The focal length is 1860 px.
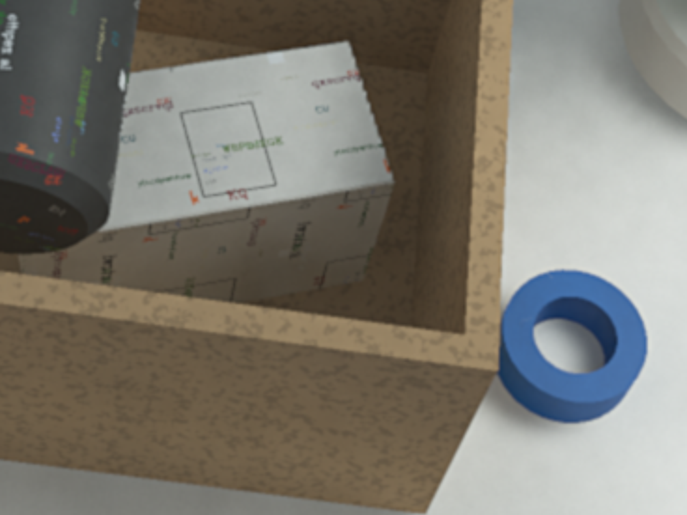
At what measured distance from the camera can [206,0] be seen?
2.380 ft

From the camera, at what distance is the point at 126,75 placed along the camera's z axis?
1.945ft

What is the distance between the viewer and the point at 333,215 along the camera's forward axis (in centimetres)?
65.1

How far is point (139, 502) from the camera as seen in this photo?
65.2 centimetres

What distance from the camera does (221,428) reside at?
2.016 feet

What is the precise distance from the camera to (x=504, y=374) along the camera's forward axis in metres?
0.690

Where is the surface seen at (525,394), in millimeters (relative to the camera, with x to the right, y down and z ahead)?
(67, 51, 685)

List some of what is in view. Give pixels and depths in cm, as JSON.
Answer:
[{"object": "box", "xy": [239, 181], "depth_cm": 63.2}, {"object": "jar", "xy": [17, 66], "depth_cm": 55.8}]

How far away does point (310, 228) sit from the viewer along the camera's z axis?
655 mm

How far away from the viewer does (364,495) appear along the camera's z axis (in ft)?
2.148

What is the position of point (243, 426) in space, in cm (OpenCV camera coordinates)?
(-3.3, 5.6, 61.2)
